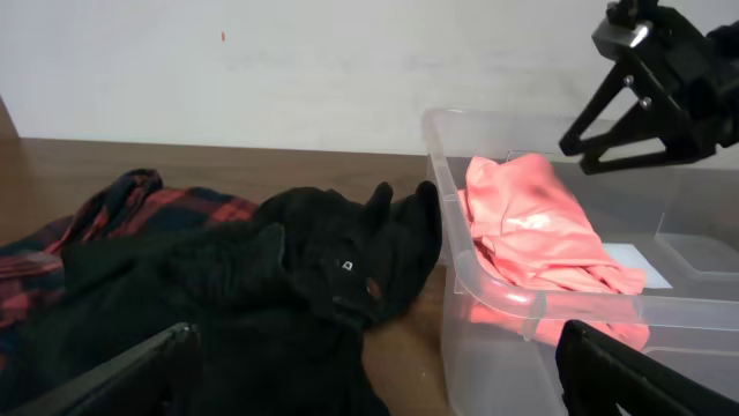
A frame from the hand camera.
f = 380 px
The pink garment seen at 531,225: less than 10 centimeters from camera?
No.

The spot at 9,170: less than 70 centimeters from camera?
Yes.

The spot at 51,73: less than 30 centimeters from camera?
No.

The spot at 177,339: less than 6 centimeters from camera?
No.

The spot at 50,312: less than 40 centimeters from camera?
Yes.

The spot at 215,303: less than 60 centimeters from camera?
Yes.

